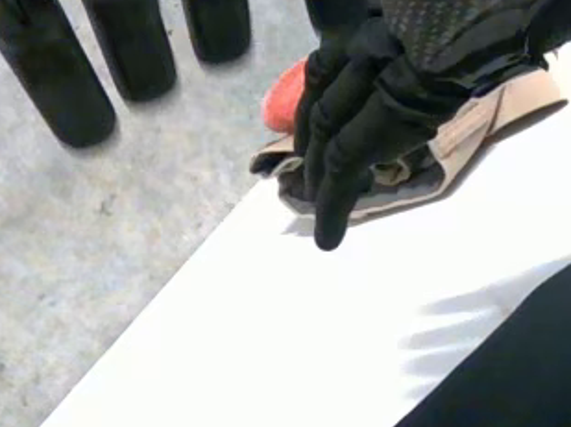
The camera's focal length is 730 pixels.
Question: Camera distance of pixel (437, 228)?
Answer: 0.469 m.

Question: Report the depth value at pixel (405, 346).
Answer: 0.374 m.

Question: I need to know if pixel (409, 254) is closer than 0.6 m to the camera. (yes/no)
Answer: Yes.

